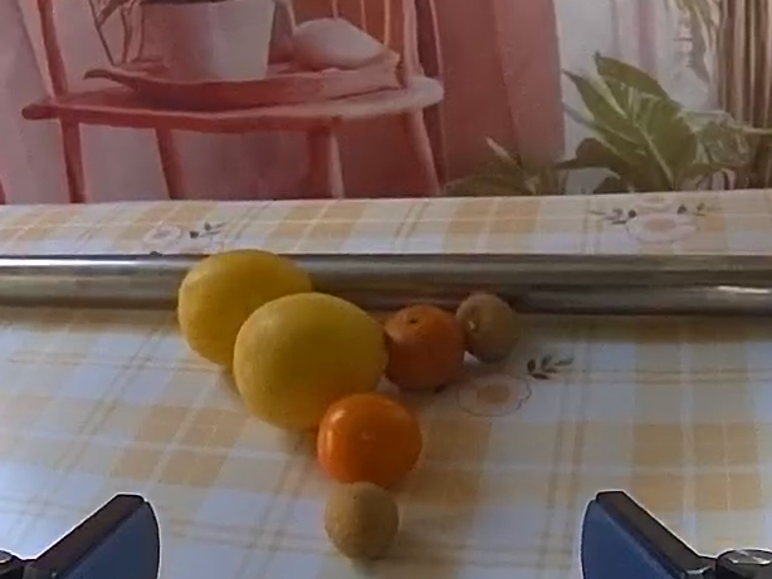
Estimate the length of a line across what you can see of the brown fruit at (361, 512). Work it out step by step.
True size ~ 2.8 cm
Edges: (361, 484), (361, 563)
Size in pixels = 563 - 484 = 79 px
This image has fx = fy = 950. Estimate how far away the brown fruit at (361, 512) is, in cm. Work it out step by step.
Depth = focal length * true size / size in pixels = 950 * 2.8 / 79 = 33.7 cm
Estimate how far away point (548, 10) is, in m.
0.777
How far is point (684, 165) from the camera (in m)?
0.801
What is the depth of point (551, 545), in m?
0.316
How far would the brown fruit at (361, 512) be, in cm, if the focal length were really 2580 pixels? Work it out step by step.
Depth = focal length * true size / size in pixels = 2580 * 2.8 / 79 = 91.4 cm
